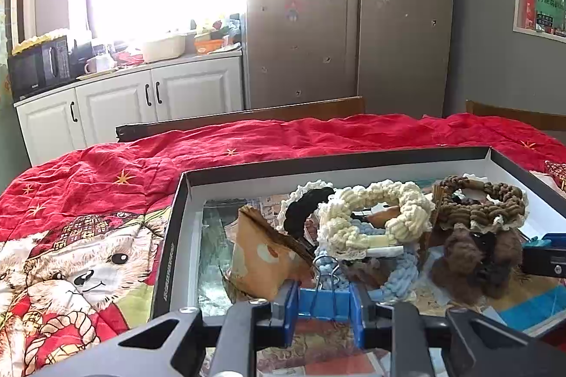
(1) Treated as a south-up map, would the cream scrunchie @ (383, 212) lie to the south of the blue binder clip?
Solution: Yes.
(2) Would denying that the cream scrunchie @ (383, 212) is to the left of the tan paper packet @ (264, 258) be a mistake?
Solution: No.
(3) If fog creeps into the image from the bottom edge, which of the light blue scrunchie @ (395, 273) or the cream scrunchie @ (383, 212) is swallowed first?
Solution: The light blue scrunchie.
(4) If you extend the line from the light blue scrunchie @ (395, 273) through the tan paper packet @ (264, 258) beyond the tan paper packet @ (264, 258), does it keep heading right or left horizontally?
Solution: Left.
